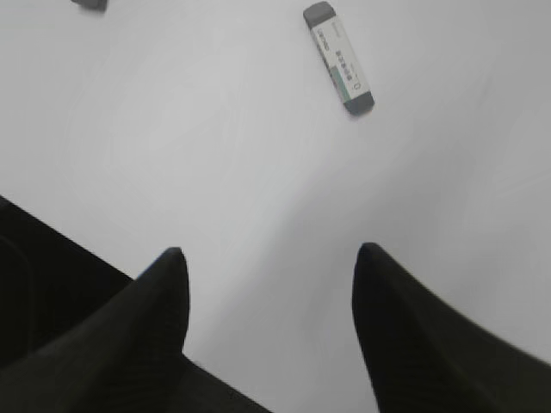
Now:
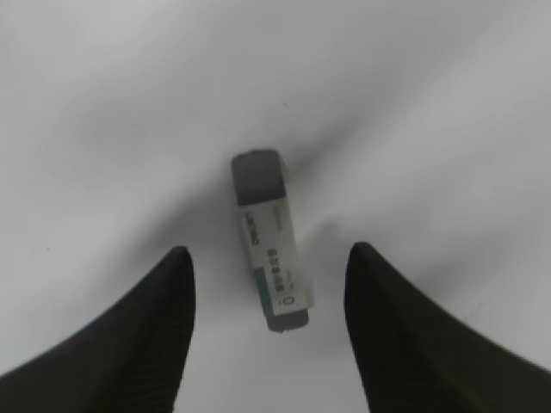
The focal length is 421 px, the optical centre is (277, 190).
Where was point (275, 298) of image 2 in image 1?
[349, 86]
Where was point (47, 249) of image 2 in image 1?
[212, 94]
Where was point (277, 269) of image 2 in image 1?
[344, 64]
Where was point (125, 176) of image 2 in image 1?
[248, 37]
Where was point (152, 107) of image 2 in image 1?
out of view
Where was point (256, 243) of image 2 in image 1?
[328, 49]
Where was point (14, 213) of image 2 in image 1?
[193, 74]
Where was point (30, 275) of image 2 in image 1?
[204, 115]
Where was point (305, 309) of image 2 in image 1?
[369, 91]
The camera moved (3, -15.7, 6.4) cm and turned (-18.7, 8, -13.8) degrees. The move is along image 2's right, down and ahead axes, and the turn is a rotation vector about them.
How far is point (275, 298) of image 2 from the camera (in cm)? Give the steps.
In image 1: (349, 86)
Lens distortion: small
Corrected for the turn = (349, 86) rotated by (18.7, -8, 13.8) degrees = (339, -57)
Shift in y = -57 - 298 = -355 px
Pixels from centre = -57 - 190 = -247 px
Depth = (focal length · move down - pixels from centre · move ahead) / shift = (421 · (-15.7) - (-247) · 6.4) / (-355) = (-6609.7 - (-1580.8)) / (-355) = -5028.9 / (-355) = 14.2 cm
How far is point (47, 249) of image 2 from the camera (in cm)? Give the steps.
In image 1: (212, 94)
Lens distortion: small
Corrected for the turn = (212, 94) rotated by (18.7, -8, 13.8) degrees = (184, -97)
Shift in y = -97 - 249 = -346 px
Pixels from centre = -97 - 190 = -287 px
Depth = (focal length · move down - pixels from centre · move ahead) / shift = (421 · (-15.7) - (-287) · 6.4) / (-346) = (-6609.7 - (-1836.8)) / (-346) = -4772.9 / (-346) = 13.8 cm
